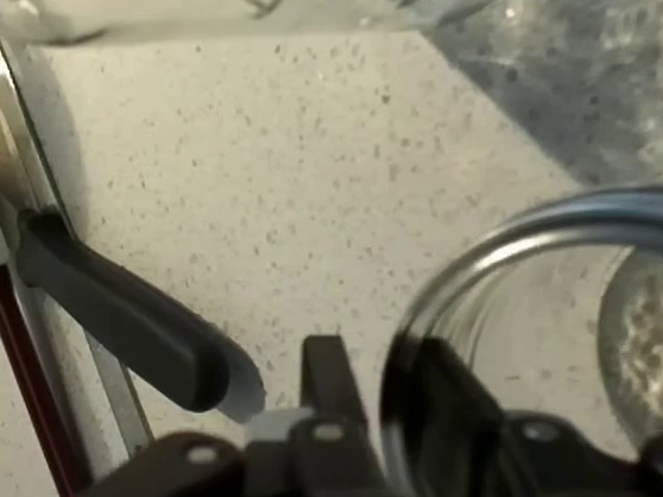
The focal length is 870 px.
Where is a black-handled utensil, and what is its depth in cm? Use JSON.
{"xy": [152, 333], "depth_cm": 32.1}
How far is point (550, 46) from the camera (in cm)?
20.9
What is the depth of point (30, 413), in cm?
42.1
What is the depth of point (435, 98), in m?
0.23
